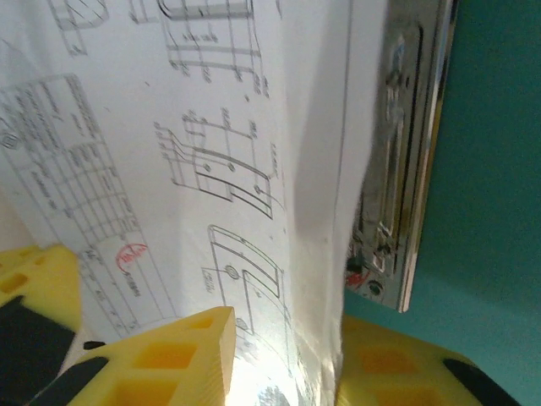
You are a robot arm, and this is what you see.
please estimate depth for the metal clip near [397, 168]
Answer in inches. 3.4 inches
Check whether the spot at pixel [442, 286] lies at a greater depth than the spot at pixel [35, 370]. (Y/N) N
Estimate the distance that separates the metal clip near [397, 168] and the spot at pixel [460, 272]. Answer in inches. 1.4 inches
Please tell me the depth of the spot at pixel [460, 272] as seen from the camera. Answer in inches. 3.6 inches
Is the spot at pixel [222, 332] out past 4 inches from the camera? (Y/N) N
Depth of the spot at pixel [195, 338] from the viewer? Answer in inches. 2.8 inches
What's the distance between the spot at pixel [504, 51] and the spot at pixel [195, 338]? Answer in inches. 3.3 inches
